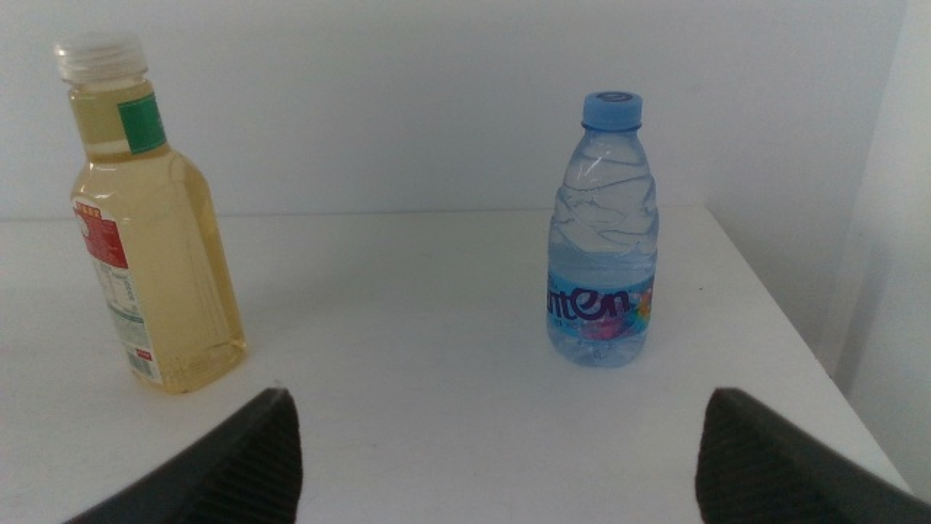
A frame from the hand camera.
> Which side would I find the bottle at column 140, row 194 on relative to my fingers, left or right? Format: JSON
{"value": "left"}
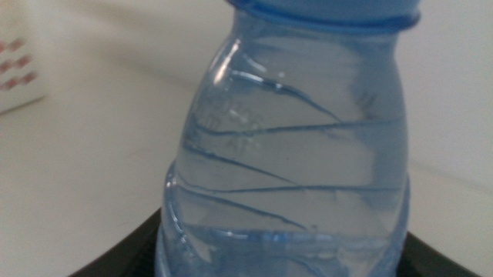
> Which side would I find the bottle at column 302, row 218 on relative to my fingers, left or right? Format: JSON
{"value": "right"}
